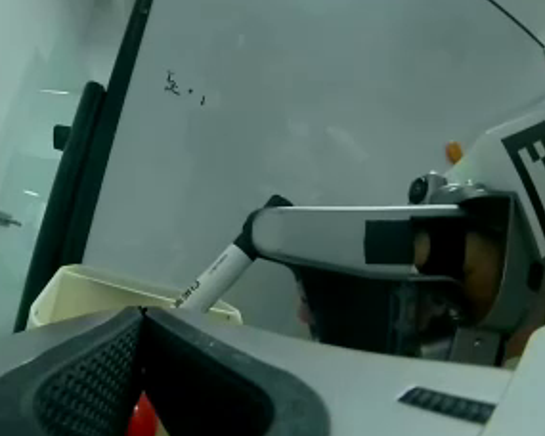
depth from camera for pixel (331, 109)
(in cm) about 33.5 cm
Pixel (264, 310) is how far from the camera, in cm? about 26.8 cm
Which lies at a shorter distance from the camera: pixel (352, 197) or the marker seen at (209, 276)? the marker seen at (209, 276)
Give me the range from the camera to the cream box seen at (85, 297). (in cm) about 15.7 cm
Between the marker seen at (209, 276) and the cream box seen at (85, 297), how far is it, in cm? about 8.3 cm
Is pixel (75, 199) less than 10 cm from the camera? nope
